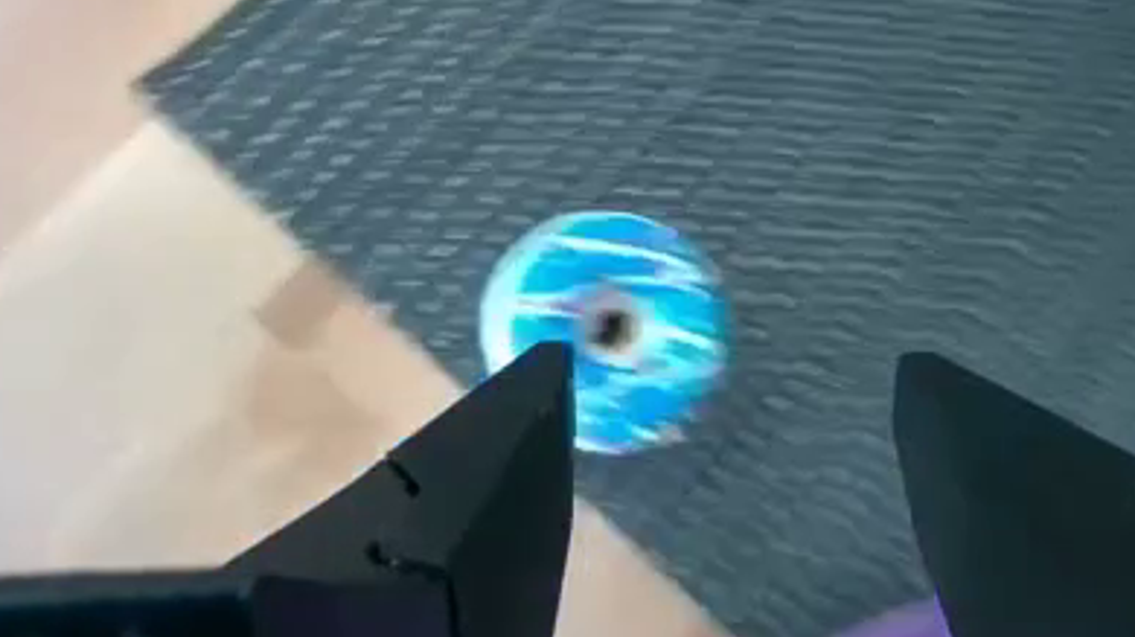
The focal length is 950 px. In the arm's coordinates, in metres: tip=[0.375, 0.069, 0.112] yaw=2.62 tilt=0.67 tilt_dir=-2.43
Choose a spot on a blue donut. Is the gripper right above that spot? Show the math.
Blue donut: pixel (603, 330)
Spot straight below the gripper: (602, 432)
Error right in the picture ≈ -0.001 m
Error up in the picture ≈ 0.021 m
Picture right, in the arm's axes = (cos(yaw), sin(yaw)) = (cos(2.62), sin(2.62)) = (-0.867, 0.498)
Picture up, in the arm's axes = (-sin(yaw), cos(yaw)) = (-0.498, -0.867)
Move = error right · picture right + error up · picture up = -0.001 · (-0.867, 0.498) + 0.021 · (-0.498, -0.867) = (-0.010, -0.019) m
New position = tip + move = (0.375, 0.069) + (-0.010, -0.019) = (0.365, 0.050) m
Length of the move = √((-0.010)² + (-0.019)²) = 0.021 m
Lined up (within 0.02 m)? 0.021 ≥ 0.02, so no
